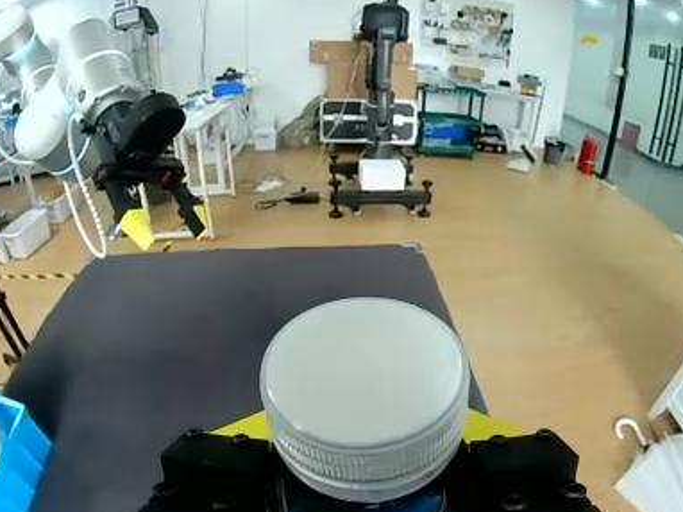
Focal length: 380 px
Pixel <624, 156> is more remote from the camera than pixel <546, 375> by 1.78 metres.
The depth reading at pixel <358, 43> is 3.44 metres.
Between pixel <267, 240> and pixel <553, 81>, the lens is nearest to pixel <267, 240>.
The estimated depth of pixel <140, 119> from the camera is 0.34 metres.
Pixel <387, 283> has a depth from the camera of 0.61 metres.
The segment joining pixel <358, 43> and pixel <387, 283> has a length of 3.59 metres.
